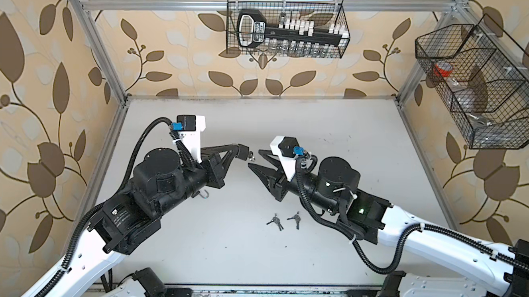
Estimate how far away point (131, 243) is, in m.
0.449
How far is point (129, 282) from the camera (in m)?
0.639
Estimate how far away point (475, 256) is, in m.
0.437
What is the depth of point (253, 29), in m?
0.859
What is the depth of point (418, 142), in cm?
114.8
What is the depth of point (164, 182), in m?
0.450
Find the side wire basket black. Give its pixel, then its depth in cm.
(498, 98), 74.3 cm
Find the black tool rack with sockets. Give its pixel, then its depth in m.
(290, 37), 0.866 m
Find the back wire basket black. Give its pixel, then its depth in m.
(261, 23), 0.840 m
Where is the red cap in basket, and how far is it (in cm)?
(444, 68), 89.3 cm
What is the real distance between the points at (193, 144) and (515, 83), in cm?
77.3
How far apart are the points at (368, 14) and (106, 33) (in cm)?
90.9
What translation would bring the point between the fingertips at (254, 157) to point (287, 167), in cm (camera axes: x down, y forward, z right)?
1.3, -6.3, 6.6
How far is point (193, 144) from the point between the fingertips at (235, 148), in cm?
11.2
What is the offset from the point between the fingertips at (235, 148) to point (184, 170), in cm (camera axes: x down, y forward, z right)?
3.1, -11.3, -8.6
